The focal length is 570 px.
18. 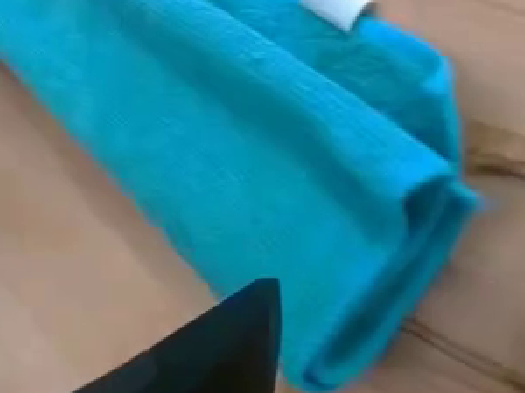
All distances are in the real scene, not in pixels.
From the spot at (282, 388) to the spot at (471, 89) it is 93 millimetres.
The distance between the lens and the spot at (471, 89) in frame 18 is 124 millimetres.
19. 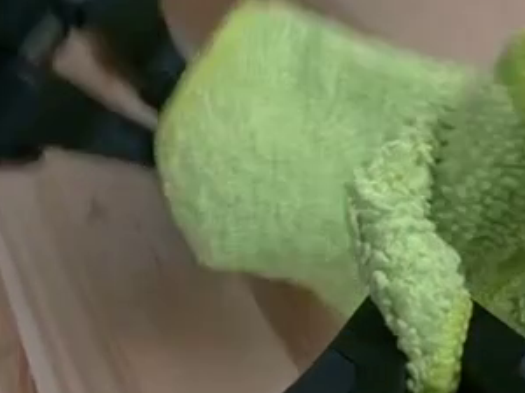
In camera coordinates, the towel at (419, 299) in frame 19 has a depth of 79 millimetres.
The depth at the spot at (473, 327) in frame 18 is 119 millimetres.
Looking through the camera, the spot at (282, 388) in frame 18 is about 155 millimetres away.
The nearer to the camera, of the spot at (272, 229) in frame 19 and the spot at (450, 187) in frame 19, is the spot at (450, 187) in frame 19.
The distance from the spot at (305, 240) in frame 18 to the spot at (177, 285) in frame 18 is 64 millimetres.
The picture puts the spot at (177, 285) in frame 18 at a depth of 189 millimetres.
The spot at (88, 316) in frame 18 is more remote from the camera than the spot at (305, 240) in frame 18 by 83 millimetres.
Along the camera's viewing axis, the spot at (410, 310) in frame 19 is 79 millimetres out.
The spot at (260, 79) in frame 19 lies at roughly 151 millimetres from the camera.
